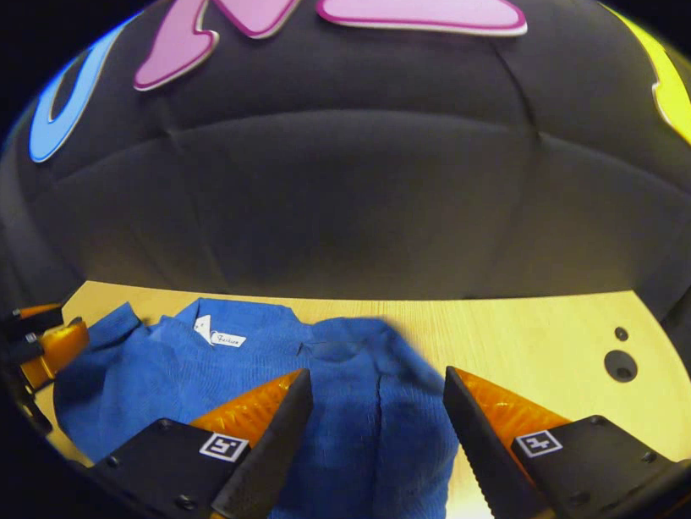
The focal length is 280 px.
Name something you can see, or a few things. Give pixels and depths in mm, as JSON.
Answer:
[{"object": "garment", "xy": [348, 436], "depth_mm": 158}, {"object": "table", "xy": [551, 343], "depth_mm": 214}, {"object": "small cloth label", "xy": [223, 337], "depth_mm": 273}]

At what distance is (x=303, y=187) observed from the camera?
22.7 cm

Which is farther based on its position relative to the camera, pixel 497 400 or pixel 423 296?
pixel 423 296

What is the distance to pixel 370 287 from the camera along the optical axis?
29.8 cm

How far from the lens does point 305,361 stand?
0.23 metres

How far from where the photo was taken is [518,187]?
193 millimetres

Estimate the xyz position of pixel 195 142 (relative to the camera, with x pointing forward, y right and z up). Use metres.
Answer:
(0.205, -0.144, 0.125)

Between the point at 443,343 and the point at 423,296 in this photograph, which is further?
the point at 423,296

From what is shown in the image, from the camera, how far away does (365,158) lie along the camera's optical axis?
203 mm

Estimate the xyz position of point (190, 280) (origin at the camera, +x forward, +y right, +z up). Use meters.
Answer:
(0.338, -0.220, -0.030)

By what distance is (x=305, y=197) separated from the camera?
0.23 metres

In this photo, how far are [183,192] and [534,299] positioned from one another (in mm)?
433

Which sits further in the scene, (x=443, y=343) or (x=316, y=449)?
(x=443, y=343)

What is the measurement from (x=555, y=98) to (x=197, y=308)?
1.508 feet

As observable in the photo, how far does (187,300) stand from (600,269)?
571 millimetres

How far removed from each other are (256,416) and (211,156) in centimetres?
23.6

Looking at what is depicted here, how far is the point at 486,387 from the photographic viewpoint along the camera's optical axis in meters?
0.11

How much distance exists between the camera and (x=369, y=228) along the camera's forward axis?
0.25m
